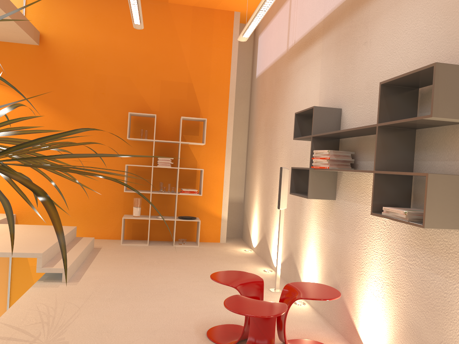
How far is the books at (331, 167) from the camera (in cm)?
316.9
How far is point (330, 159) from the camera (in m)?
3.158
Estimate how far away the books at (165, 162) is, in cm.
620.7
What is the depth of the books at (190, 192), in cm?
623.6
